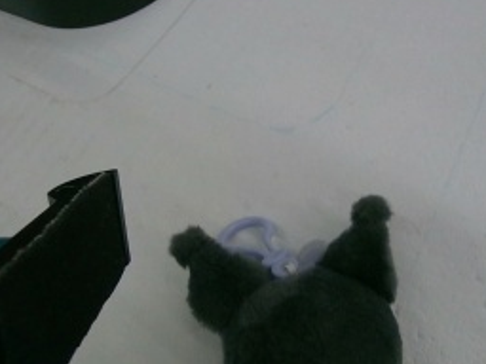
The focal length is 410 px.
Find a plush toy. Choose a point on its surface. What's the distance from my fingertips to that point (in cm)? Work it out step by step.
Where the fingertips would meet: pixel (309, 192), depth ~ 11.2 cm
Plush toy: pixel (306, 325), depth ~ 13.3 cm
Ahead = object depth - fingertip depth = 13.3 - 11.2 = 2.1 cm
Right of the fingertips ~ 0.1 cm
Down from the fingertips ~ 4.4 cm
Straight-line distance = sqrt(ahead**2 + right**2 + down**2) = sqrt(2.1**2 + 0.1**2 + 4.4**2) = 4.9 cm
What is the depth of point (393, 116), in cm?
22.5
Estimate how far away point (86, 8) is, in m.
0.28
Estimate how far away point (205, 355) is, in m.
0.18
